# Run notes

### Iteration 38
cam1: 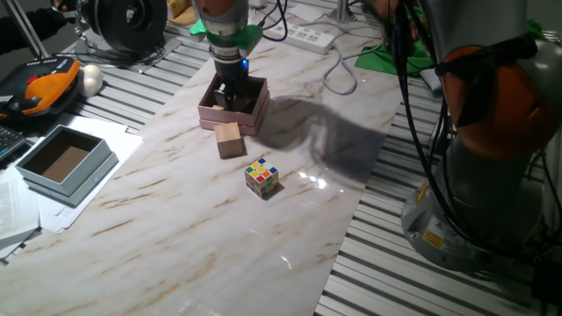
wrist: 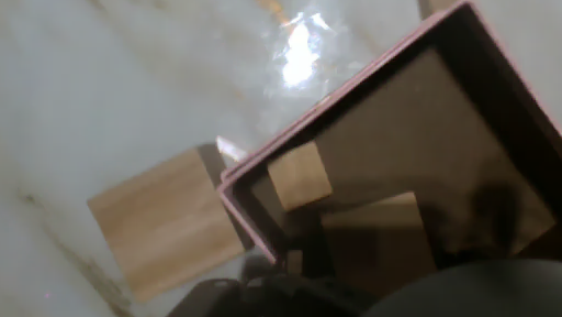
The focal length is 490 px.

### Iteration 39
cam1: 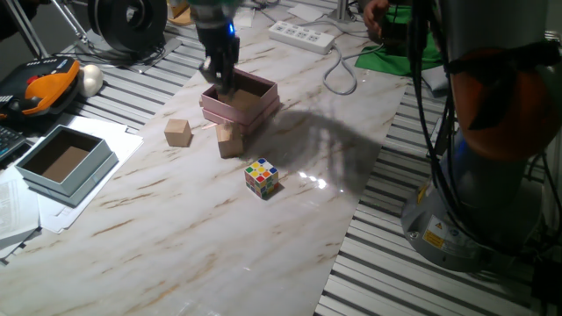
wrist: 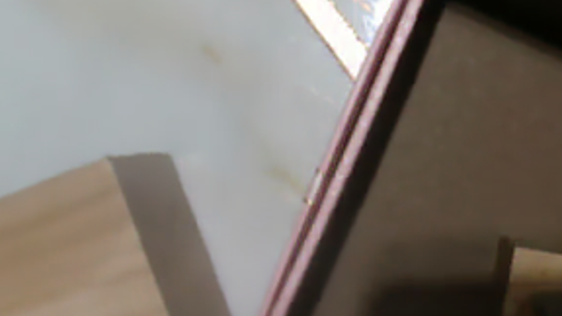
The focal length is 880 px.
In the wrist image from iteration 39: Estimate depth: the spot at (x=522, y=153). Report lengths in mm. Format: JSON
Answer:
{"estimate_mm": 265}
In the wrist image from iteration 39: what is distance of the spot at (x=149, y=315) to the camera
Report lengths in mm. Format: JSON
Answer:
{"estimate_mm": 228}
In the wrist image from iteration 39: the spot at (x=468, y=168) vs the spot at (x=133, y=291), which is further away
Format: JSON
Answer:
{"estimate": "spot at (x=468, y=168)"}
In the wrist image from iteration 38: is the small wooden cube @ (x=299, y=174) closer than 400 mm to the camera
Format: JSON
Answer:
{"estimate": true}
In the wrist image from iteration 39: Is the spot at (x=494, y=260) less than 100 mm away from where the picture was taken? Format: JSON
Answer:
{"estimate": false}
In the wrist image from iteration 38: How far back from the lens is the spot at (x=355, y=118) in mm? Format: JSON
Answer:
{"estimate_mm": 295}
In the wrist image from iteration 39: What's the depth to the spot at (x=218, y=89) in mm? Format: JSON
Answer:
{"estimate_mm": 282}
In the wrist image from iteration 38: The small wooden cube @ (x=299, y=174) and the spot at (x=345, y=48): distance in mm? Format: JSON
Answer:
{"estimate_mm": 88}
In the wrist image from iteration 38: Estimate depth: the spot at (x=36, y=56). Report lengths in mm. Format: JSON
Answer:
{"estimate_mm": 307}
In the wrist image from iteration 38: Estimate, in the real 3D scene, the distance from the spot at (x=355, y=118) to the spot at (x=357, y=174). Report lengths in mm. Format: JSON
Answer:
{"estimate_mm": 34}
